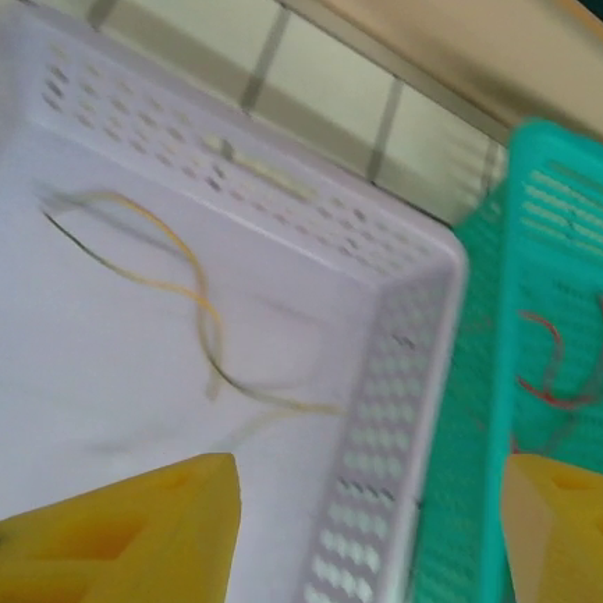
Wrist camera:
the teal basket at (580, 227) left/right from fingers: 167 mm right
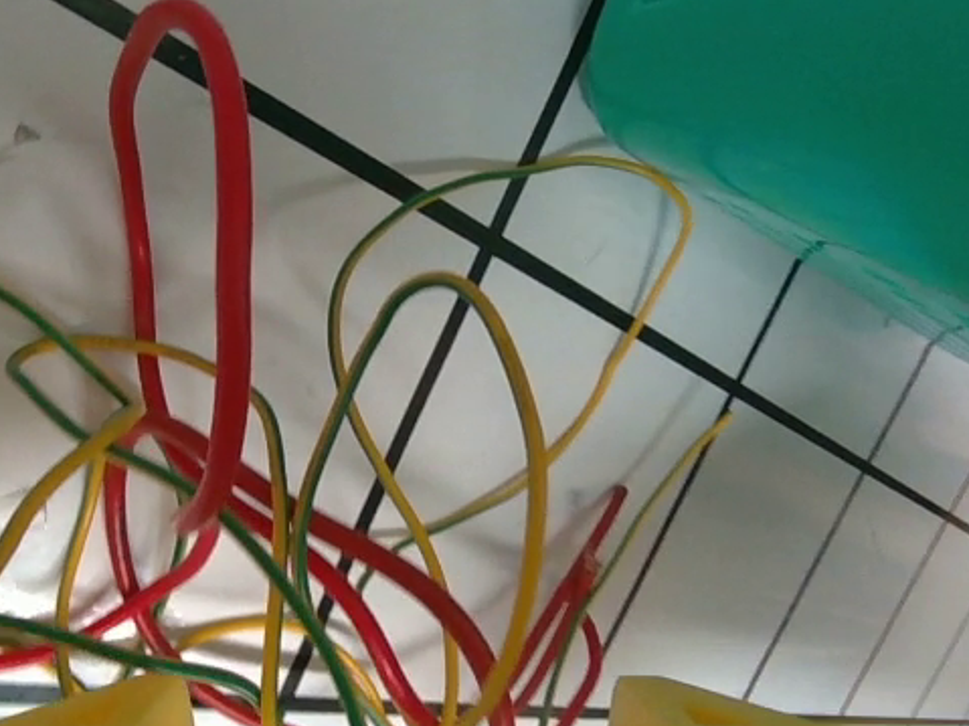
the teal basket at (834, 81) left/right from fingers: 52 mm right
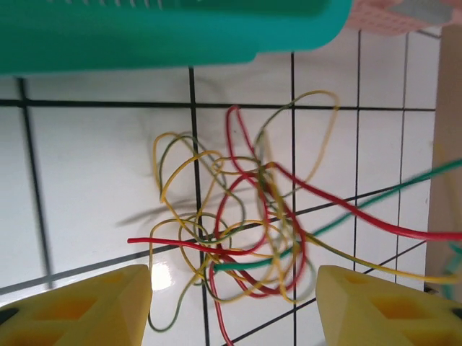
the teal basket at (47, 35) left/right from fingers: 45 mm left
